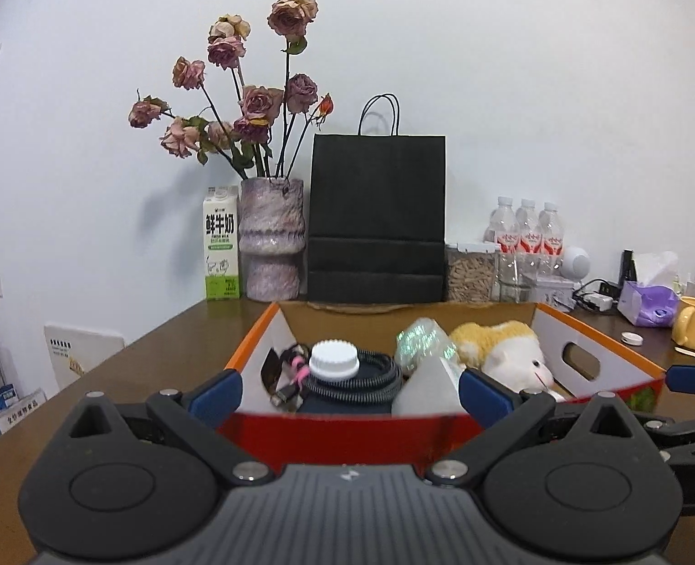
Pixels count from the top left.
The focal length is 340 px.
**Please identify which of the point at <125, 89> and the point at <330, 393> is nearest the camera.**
the point at <330, 393>

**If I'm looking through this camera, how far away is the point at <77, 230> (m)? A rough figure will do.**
0.79m

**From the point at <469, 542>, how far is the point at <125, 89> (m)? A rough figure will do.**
1.10m

